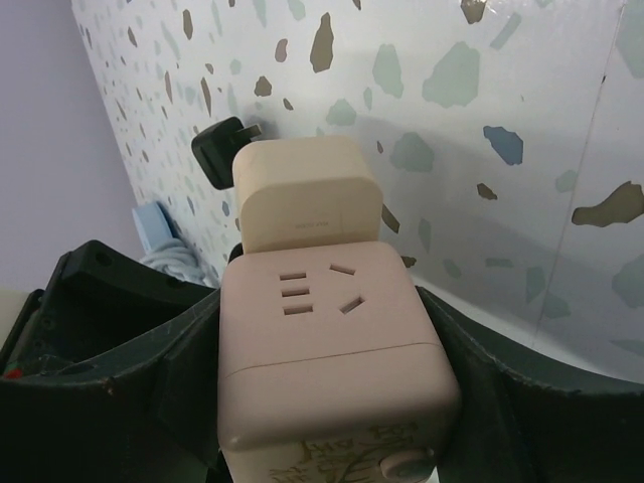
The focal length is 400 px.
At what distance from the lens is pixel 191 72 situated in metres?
0.280

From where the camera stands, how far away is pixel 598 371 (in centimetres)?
12.8

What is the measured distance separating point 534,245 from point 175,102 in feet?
0.992

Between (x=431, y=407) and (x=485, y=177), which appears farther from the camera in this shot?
(x=485, y=177)

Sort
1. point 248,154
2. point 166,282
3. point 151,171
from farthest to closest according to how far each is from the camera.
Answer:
point 151,171
point 166,282
point 248,154

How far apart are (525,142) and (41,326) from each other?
179mm

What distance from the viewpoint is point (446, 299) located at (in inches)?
6.69

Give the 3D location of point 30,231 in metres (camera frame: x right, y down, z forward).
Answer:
(-0.439, -0.023, 0.573)

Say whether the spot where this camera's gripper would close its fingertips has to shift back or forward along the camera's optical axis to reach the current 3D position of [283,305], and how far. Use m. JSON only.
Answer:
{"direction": "back", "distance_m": 0.041}

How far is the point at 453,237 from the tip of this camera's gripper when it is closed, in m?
0.054

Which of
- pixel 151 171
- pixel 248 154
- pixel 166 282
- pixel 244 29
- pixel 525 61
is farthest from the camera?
pixel 151 171

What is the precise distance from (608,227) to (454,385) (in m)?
0.064

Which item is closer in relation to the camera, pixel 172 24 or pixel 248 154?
pixel 248 154

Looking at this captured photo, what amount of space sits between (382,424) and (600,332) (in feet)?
0.270

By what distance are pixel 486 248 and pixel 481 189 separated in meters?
0.022

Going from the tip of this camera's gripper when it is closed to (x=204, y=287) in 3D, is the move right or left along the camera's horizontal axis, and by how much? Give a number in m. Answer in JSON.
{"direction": "left", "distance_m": 0.060}

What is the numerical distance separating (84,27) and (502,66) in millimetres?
533

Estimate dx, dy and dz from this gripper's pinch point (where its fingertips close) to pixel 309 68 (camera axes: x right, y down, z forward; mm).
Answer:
(-8, -100, 32)

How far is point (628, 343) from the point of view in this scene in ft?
0.385

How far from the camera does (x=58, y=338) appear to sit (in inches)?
5.84

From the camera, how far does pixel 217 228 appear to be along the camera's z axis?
14.31 inches

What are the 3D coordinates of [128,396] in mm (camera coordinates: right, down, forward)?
(-33, 25, 65)

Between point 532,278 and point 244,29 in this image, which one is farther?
point 244,29

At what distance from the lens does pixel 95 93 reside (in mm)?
556

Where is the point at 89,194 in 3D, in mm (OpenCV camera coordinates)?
(-369, -81, 601)

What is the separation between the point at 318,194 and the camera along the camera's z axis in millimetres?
121

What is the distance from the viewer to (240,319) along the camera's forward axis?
105 millimetres
